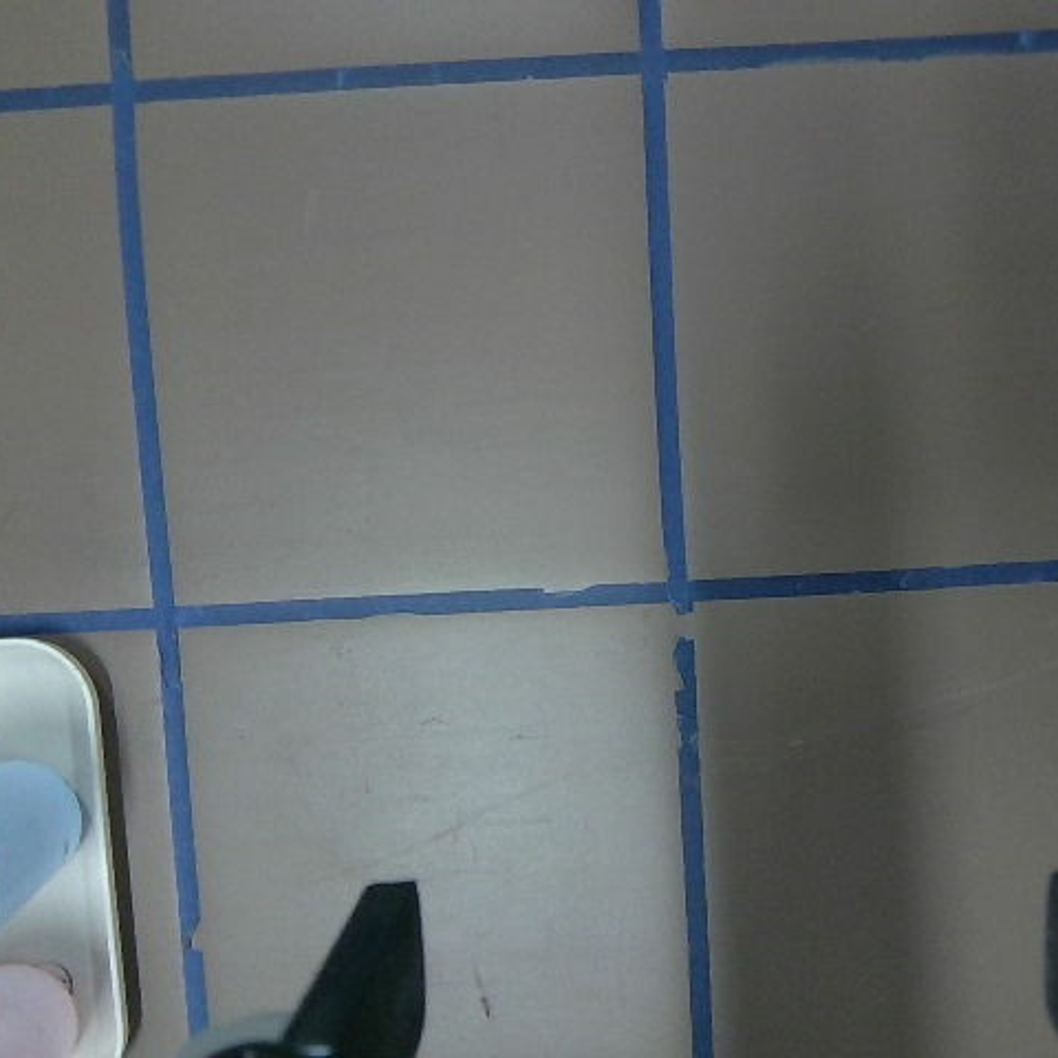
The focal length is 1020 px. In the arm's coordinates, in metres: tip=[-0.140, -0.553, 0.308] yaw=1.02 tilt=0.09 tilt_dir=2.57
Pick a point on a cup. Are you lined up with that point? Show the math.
Cup: pixel (9, 816)
Spot straight below the gripper: (682, 640)
Error right in the image ≈ -0.284 m
Error up in the image ≈ -0.062 m
Image right, in the arm's axes = (cos(yaw), sin(yaw)) = (cos(1.02), sin(1.02)) = (0.523, 0.852)
Image up, in the arm's axes = (-sin(yaw), cos(yaw)) = (-0.852, 0.523)
Move = error right * image right + error up * image up = -0.284 * (0.523, 0.852) + (-0.062) * (-0.852, 0.523) = (-0.096, -0.274) m
Target = tip + move = (-0.140, -0.553) + (-0.096, -0.274) = (-0.236, -0.827) m
Length of the move = sqrt((-0.096)^2 + (-0.274)^2) = 0.290 m
Lined up (within 0.02 m)? 0.290 >= 0.02, so no
